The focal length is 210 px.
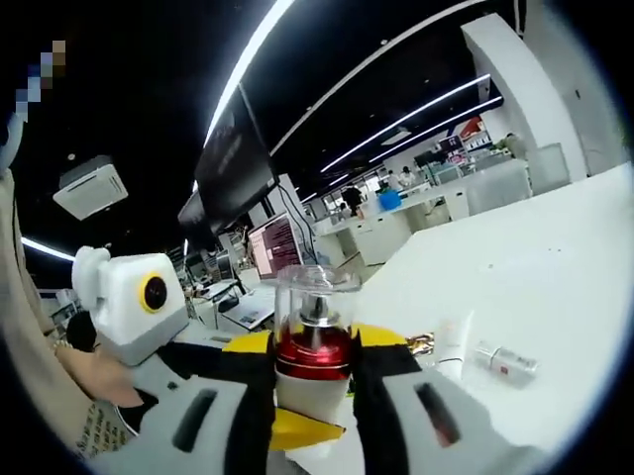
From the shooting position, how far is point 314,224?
159.19 inches

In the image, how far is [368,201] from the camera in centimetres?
300.2

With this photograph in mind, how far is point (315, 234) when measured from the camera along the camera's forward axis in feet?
13.261

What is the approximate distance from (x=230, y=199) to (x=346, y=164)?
15.581ft

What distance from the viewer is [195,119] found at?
1841 millimetres

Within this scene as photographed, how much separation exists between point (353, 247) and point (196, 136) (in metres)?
3.300

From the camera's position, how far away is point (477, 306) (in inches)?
12.77

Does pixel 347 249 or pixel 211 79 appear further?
pixel 347 249

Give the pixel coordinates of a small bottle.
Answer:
(505,362)

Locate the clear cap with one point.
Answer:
[315,292]

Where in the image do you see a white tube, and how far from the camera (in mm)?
(452, 346), 250 mm

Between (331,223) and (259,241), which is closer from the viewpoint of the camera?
(259,241)

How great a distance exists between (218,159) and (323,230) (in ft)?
10.893

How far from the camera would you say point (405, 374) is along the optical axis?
6.1cm

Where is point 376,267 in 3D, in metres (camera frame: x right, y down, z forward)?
(0.929, 0.463, 3.022)

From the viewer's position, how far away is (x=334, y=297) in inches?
3.39

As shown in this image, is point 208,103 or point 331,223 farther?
point 331,223

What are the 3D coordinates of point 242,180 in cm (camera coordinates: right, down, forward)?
(-22.0, -17.0, 58.5)

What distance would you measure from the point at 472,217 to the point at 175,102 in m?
2.625

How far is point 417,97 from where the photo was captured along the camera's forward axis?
10.497ft
